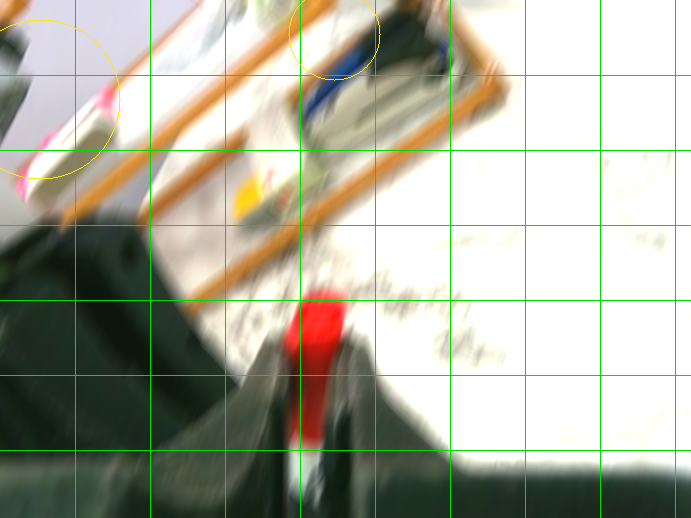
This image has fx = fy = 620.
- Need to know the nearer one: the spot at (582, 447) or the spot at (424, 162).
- The spot at (582, 447).
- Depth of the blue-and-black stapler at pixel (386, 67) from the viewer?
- About 0.548m.
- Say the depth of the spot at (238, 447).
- About 0.082m.
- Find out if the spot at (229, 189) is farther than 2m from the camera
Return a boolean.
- False
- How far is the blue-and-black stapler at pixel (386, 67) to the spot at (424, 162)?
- About 0.089m.
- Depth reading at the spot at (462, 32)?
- About 0.547m.
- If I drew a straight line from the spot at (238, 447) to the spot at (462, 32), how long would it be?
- About 0.529m.
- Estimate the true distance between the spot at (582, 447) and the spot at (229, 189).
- About 0.460m.
